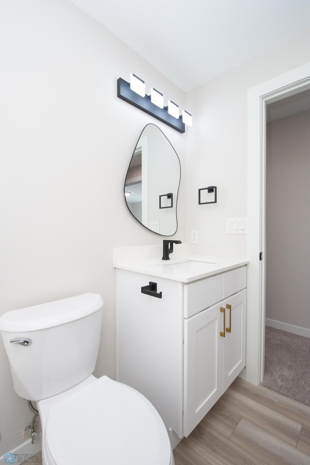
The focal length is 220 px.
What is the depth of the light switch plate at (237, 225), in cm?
169.9
